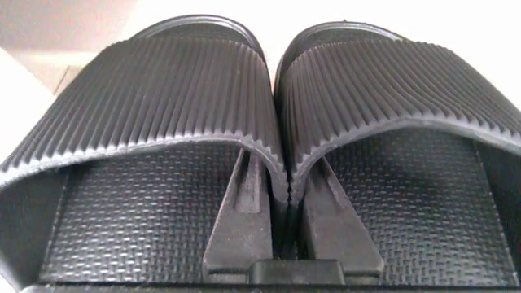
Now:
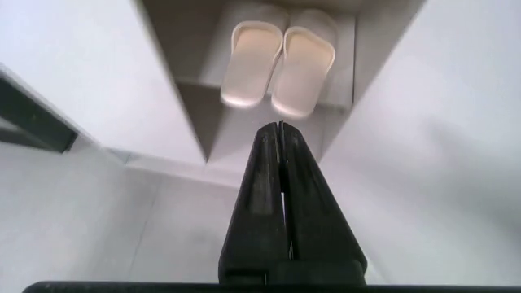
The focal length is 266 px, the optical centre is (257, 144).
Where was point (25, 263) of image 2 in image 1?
out of view
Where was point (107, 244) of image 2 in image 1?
out of view
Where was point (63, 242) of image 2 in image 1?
out of view
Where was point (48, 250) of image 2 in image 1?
out of view
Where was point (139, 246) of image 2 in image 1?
out of view
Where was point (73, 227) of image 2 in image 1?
out of view
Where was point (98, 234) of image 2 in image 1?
out of view
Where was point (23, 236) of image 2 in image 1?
out of view
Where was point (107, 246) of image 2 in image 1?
out of view
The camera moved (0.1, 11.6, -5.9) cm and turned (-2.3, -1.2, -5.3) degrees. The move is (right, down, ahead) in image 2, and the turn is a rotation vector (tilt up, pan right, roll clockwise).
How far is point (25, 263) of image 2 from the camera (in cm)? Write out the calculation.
In image 1: out of view, so can't triangulate
Depth by eye ≈ 79.8 cm
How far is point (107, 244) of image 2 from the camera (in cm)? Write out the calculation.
In image 1: out of view, so can't triangulate
Depth by eye ≈ 81.3 cm
